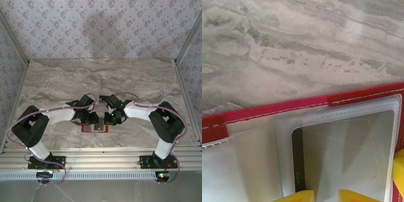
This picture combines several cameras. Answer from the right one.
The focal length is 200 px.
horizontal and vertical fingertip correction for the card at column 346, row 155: right 1.0cm; up 1.7cm
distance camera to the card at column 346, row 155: 9.7cm
